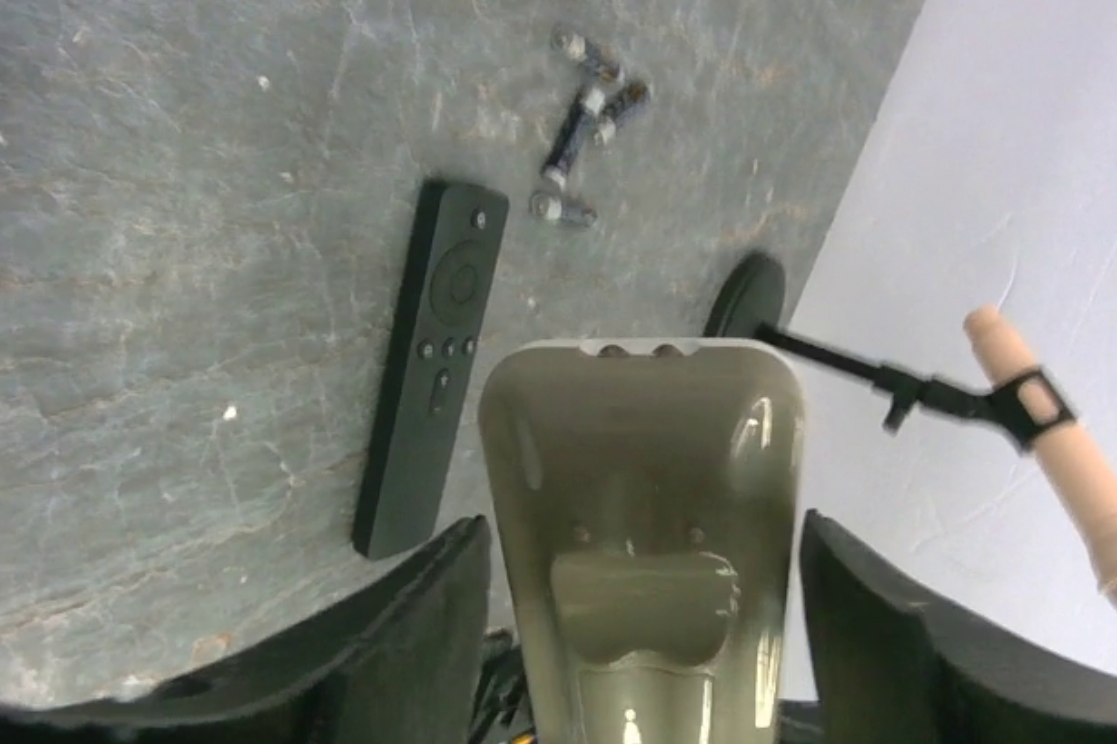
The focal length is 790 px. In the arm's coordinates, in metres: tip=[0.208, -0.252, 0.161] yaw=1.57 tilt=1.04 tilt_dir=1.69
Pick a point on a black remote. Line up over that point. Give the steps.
Black remote: at (464, 209)
Going straight down, the gripper lands at: (149, 304)
Error right in the image ≈ 0.105 m
Error up in the image ≈ -0.017 m (measured in the arm's xy plane; from this camera angle, the point appears above the landing spot)
Image right, in the arm's axes = (cos(yaw), sin(yaw)) = (cos(1.57), sin(1.57)) = (0.001, 1.000)
Image up, in the arm's axes = (-sin(yaw), cos(yaw)) = (-1.000, 0.001)
Move = error right * image right + error up * image up = 0.105 * (0.001, 1.000) + (-0.017) * (-1.000, 0.001) = (0.017, 0.105) m
Target = tip + move = (0.208, -0.252) + (0.017, 0.105) = (0.225, -0.147) m
Length of the move = sqrt(0.017^2 + 0.105^2) = 0.106 m
Already lined up (within 0.02 m)? 0.106 >= 0.02, so no
